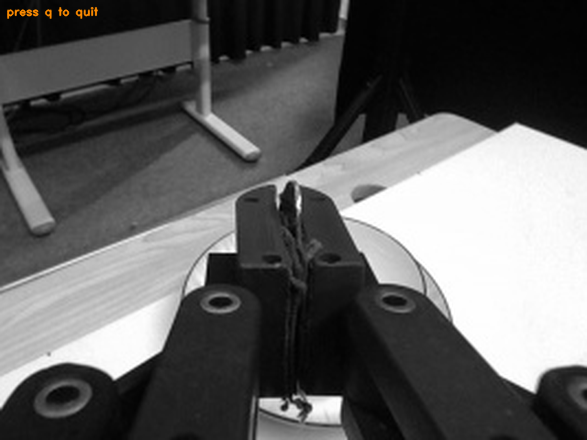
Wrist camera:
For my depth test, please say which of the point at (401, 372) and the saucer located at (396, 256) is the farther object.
saucer located at (396, 256)
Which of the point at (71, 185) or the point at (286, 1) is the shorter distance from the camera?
point at (71, 185)
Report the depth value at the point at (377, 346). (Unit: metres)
0.07
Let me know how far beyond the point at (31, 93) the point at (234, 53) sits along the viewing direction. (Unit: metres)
0.96
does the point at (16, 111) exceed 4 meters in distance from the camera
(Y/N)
N
